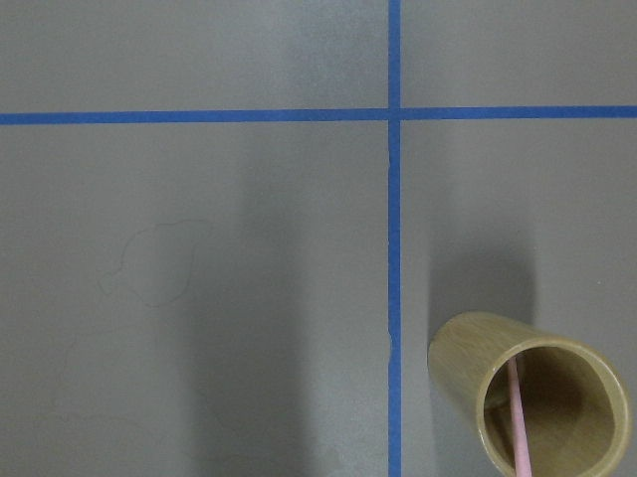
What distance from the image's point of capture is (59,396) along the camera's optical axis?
384mm

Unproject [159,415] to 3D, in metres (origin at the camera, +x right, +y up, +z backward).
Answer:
(-0.132, -0.148, -0.379)

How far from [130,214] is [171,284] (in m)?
0.070

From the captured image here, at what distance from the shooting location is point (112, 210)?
0.391 metres

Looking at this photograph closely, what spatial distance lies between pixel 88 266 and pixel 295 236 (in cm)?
17.8

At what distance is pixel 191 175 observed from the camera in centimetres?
38.9

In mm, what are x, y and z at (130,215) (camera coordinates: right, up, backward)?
(-160, 19, -390)

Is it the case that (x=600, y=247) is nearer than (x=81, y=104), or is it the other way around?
(x=600, y=247)

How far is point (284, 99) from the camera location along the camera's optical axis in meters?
0.389

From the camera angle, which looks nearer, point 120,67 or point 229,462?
point 229,462

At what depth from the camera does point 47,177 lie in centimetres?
39.6

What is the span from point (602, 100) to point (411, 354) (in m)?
0.260

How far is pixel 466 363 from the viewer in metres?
0.277

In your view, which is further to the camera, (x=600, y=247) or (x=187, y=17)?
(x=187, y=17)

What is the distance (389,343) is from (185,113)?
0.258 m

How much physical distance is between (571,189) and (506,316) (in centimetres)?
11.6

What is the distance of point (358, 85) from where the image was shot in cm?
38.7

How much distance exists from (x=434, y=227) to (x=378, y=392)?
0.141 metres

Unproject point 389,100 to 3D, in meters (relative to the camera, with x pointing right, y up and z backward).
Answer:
(0.058, 0.114, -0.385)

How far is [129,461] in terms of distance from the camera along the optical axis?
1.240 ft

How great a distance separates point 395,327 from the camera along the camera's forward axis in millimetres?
373
